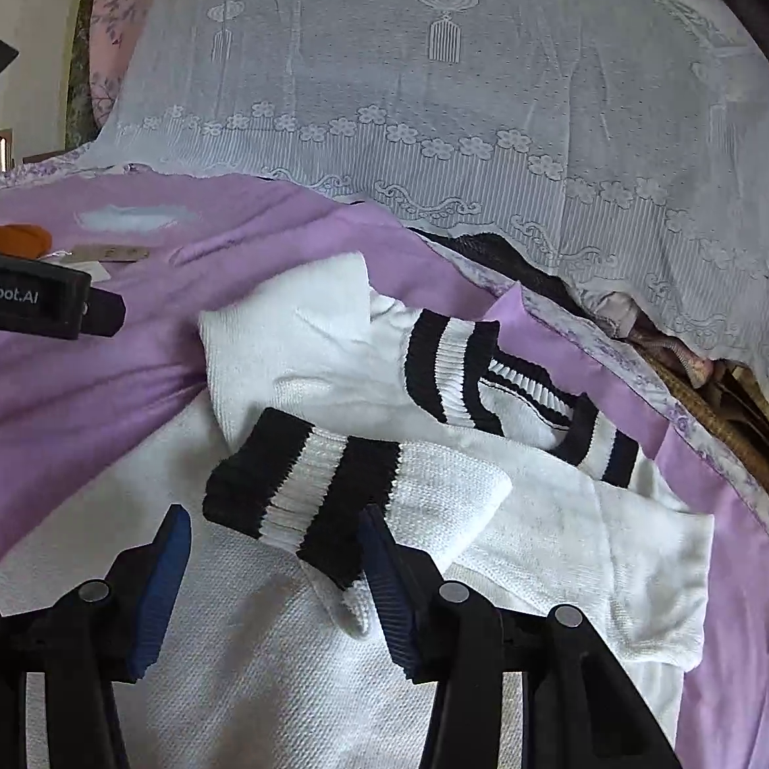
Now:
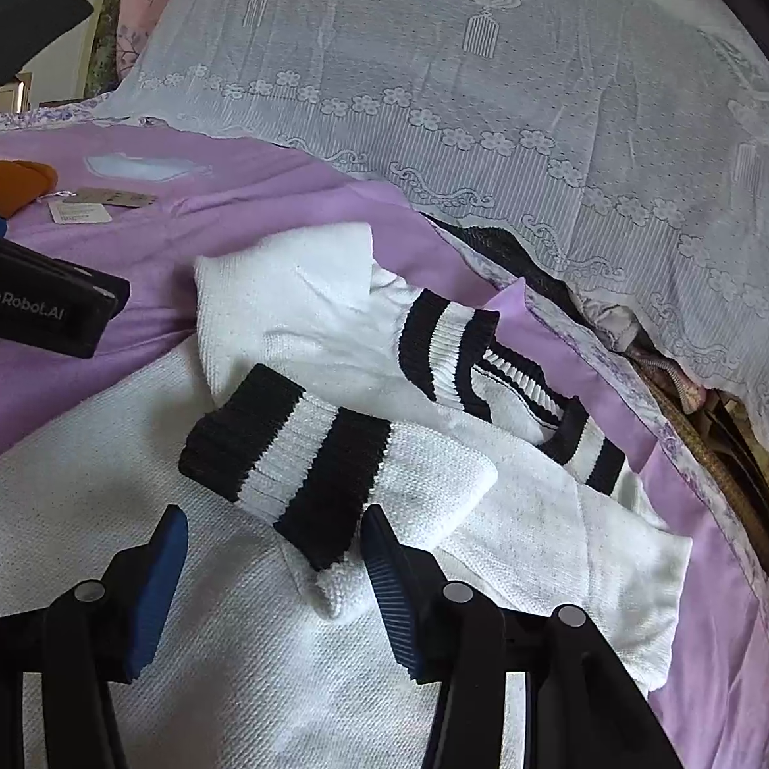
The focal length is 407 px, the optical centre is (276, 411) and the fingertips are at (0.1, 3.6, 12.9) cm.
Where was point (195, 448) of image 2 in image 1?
[214, 492]
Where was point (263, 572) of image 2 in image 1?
[297, 611]
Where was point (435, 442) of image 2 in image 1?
[444, 456]
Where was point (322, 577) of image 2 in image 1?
[347, 595]
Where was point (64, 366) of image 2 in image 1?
[84, 433]
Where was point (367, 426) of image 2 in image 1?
[376, 449]
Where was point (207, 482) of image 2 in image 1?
[231, 523]
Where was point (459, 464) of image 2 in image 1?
[469, 474]
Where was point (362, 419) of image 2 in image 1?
[371, 444]
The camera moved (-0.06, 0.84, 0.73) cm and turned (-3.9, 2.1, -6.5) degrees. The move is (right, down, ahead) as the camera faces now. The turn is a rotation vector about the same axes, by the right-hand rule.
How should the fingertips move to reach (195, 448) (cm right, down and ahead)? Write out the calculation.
In image 1: (214, 492)
Lens distortion: too large to triangulate
Depth ≈ 14.2 cm
Right of the camera = (x - centre x) · depth / focal length = (195 - 276) · 14.2 / 407 = -2.8 cm
Down from the camera = (y - centre y) · depth / focal length = (448 - 411) · 14.2 / 407 = 1.3 cm
From the fingertips = (right, down, depth) - fingertips = (-2.8, 1.3, 14.2) - (0.1, 3.6, 12.9) = (-2.9, -2.3, 1.3) cm
Would closing now pinch that exact spot? no
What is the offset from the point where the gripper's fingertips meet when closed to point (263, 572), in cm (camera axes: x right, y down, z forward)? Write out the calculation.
In image 1: (297, 611)
Lens distortion: too large to triangulate
Depth ≈ 13.2 cm
Right of the camera ≈ -0.4 cm
Down from the camera ≈ 5.5 cm
From the fingertips = (right, down, depth) - fingertips = (-0.4, 5.5, 13.2) - (0.1, 3.6, 12.9) = (-0.5, 1.9, 0.3) cm
Would closing now pinch that exact spot? no
